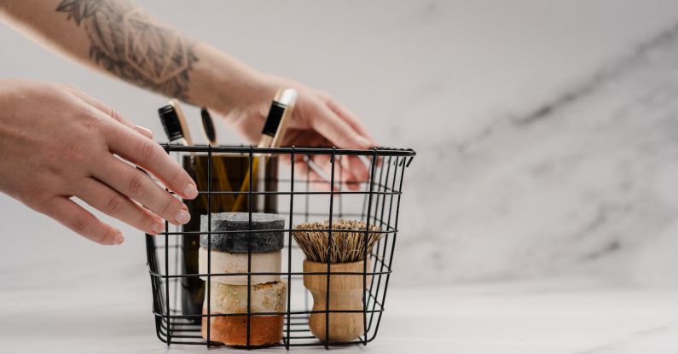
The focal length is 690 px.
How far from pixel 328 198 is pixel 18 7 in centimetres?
51

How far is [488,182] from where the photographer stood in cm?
111

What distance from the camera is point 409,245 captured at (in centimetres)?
111

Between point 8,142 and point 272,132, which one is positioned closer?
point 8,142

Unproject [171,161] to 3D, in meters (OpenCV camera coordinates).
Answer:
(-0.14, -0.01, 0.56)

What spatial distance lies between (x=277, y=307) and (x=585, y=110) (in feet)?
2.28

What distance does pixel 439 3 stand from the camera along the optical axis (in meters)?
1.10

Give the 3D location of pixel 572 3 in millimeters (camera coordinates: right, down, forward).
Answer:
(378, -280, 1115)

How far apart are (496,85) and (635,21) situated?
255 mm

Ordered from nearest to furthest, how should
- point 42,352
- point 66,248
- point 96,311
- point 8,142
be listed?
1. point 8,142
2. point 42,352
3. point 96,311
4. point 66,248

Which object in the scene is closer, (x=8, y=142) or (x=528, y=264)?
(x=8, y=142)

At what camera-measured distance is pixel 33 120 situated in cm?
54

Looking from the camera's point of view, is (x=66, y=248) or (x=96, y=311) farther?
(x=66, y=248)

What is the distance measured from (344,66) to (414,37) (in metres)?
0.12

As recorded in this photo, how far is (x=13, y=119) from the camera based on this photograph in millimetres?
538

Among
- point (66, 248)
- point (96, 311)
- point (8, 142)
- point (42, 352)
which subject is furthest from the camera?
point (66, 248)

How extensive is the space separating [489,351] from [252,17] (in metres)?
0.64

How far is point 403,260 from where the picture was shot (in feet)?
3.61

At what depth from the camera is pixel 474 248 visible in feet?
3.60

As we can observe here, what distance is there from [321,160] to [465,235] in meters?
0.29

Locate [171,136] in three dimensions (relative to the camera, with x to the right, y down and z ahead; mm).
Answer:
(-183, -45, 753)

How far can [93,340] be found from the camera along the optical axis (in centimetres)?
71

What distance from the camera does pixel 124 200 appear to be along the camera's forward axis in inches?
22.5
